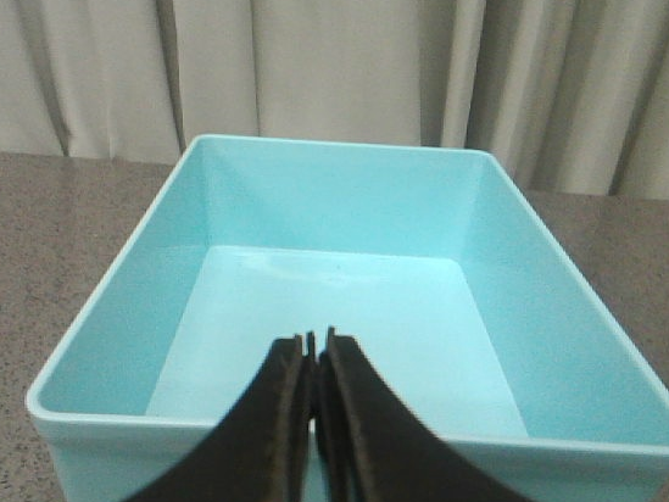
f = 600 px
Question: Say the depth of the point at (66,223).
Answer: The camera is 54.0 cm from the point at (66,223).

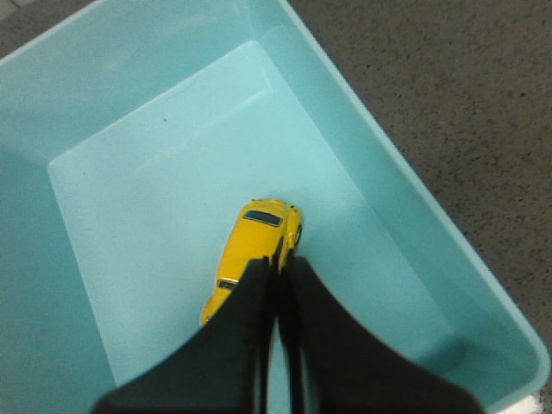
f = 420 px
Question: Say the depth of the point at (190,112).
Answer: The camera is 35.7 cm from the point at (190,112).

